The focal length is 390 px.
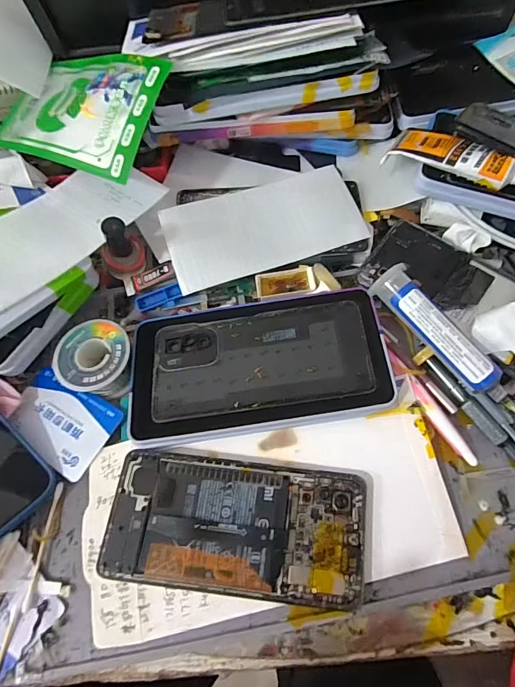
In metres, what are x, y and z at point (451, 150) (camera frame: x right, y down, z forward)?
(0.153, -0.153, 0.287)

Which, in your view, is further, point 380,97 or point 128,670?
point 380,97

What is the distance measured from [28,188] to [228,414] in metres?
0.263

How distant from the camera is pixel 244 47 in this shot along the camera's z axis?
29.4cm

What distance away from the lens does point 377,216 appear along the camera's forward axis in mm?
343

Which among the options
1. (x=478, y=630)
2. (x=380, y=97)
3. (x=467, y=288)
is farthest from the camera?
(x=380, y=97)

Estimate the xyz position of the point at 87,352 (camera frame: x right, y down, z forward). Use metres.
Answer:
(-0.123, 0.005, 0.302)

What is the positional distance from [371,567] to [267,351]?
0.157 metres

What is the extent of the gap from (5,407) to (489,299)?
37.4cm

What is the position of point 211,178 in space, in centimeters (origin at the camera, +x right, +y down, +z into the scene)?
(-4.2, -15.4, 35.9)

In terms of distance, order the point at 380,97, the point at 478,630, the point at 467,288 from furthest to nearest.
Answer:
the point at 380,97 → the point at 467,288 → the point at 478,630

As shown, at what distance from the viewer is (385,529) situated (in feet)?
0.845

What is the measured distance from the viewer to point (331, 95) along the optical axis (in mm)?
307

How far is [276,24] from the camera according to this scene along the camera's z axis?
0.930 ft

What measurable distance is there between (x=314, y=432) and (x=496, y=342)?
0.484ft

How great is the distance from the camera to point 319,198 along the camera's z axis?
33.5 cm

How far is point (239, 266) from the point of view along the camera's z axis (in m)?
0.318

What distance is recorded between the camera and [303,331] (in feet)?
0.986

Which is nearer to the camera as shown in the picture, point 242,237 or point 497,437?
point 497,437

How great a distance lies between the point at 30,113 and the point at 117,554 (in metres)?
0.353

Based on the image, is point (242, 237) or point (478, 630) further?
point (242, 237)

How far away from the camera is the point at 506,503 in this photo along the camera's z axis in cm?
25.6

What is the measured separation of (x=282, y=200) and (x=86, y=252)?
0.164 meters
